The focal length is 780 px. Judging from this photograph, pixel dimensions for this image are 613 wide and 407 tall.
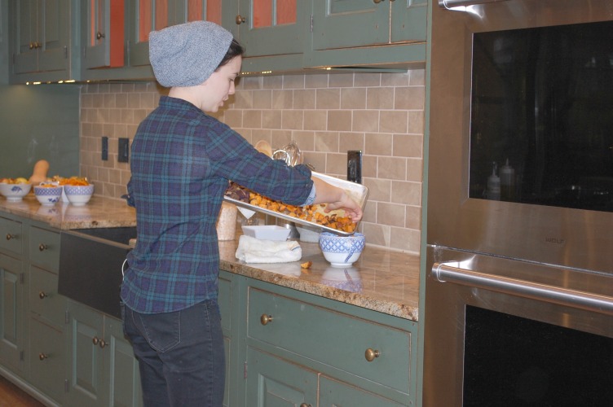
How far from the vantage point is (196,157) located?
6.09ft

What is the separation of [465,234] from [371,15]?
0.85 m

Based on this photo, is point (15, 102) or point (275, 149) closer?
point (275, 149)

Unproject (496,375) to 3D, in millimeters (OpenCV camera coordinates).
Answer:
(398, 362, 1642)

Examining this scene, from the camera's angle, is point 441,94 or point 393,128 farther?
point 393,128

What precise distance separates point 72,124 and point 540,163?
361 centimetres

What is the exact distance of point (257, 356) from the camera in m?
2.33

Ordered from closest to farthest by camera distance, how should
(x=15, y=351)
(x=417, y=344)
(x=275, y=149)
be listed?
(x=417, y=344) < (x=275, y=149) < (x=15, y=351)

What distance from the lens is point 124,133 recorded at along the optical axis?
13.7ft

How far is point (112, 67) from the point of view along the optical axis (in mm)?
3582

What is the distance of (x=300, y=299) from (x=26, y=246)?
1937 millimetres

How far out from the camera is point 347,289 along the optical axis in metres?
2.05

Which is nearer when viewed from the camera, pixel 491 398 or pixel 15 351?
pixel 491 398

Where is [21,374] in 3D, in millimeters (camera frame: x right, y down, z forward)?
(-1393, 839, 3818)

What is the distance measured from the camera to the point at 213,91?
6.42 ft

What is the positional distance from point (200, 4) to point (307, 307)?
1.38m

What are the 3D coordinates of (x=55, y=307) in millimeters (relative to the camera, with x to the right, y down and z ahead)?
(-1107, 459, 3449)

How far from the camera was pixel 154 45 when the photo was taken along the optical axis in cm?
191

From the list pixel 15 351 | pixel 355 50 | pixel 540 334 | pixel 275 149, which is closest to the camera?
pixel 540 334

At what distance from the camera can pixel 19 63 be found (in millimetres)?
4312

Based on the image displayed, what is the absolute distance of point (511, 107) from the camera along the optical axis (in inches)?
60.5

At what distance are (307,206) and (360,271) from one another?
10.6 inches

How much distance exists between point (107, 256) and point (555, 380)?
6.16ft
